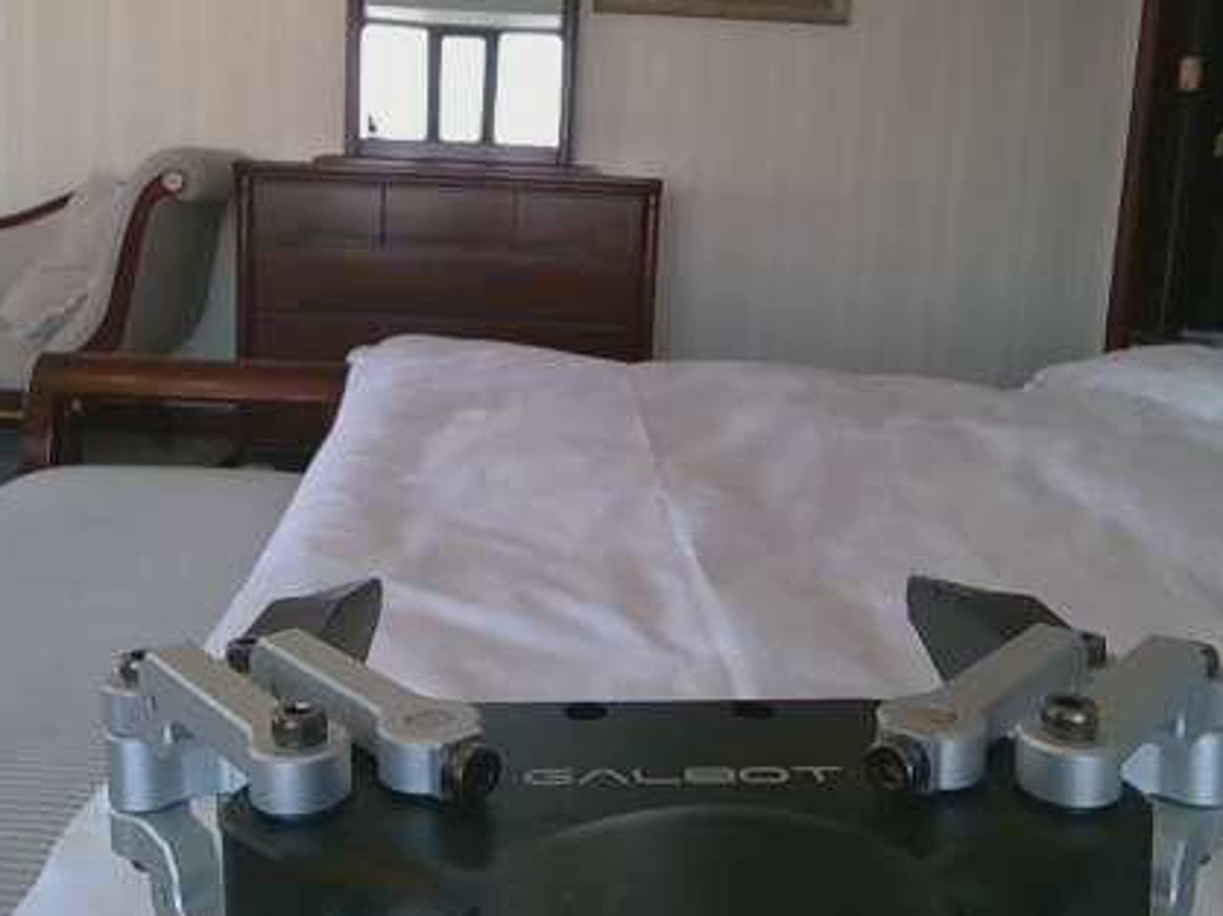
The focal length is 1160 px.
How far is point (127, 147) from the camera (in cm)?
348.1
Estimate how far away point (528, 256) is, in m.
3.14
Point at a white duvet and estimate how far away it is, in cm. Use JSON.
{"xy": [583, 528], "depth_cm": 86.9}
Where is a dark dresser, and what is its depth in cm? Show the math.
Location: (361, 250)
Edges: (238, 258), (656, 258)
Size in the image = 656 - 238 = 418 px
Physical size ≈ 112.5 cm
Distance = focal length · physical size / size in the image = 1160 · 112.5 / 418 = 312.2 cm
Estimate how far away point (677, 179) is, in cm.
360.7
